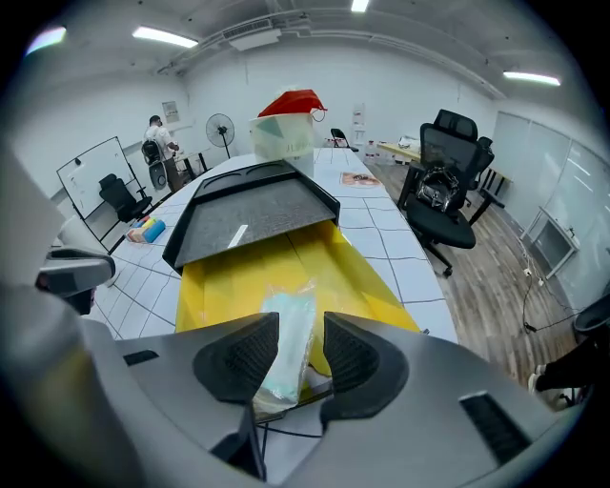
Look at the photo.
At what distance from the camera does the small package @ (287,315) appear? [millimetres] Maybe 128 millimetres.
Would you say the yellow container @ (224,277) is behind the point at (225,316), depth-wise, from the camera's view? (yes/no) yes
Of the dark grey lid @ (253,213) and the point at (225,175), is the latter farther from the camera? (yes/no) yes
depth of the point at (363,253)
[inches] It's roughly 8.0 inches from the lens.
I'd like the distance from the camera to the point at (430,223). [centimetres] Approximately 73.6 centimetres.
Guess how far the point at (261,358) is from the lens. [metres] 0.073 metres, roughly.
